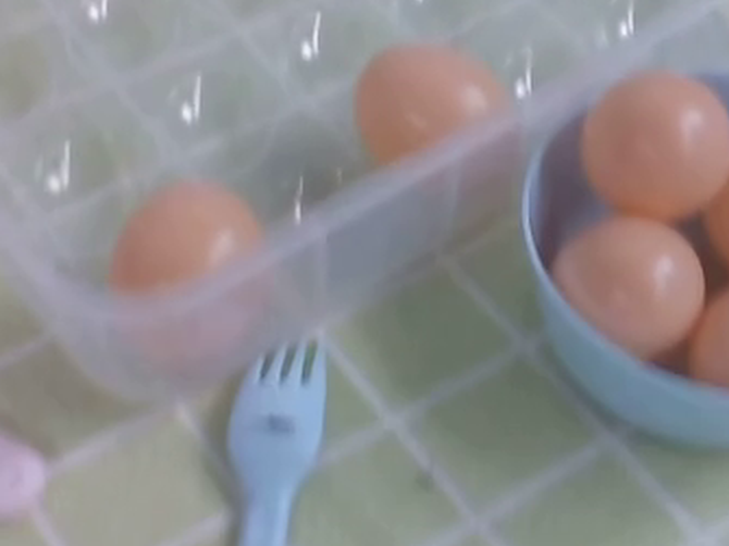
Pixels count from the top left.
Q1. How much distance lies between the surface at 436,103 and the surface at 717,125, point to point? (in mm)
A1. 79 millimeters

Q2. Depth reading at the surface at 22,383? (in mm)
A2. 374 millimeters

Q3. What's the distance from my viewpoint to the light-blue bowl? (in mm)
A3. 334 millimeters

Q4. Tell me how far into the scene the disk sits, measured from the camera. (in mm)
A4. I can't tell, because I don't see any disk.

